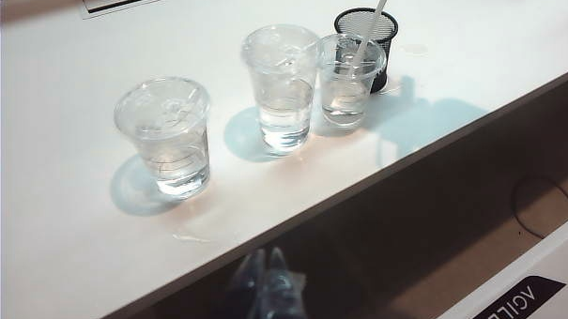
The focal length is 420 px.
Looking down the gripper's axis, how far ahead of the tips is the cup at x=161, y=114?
I'd say 31.3 cm.
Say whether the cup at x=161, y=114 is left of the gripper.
Yes.
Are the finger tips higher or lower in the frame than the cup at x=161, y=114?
The finger tips are lower in the frame.
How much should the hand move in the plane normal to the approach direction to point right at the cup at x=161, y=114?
The gripper should go 14.6 cm to the left and 15.1 cm down.
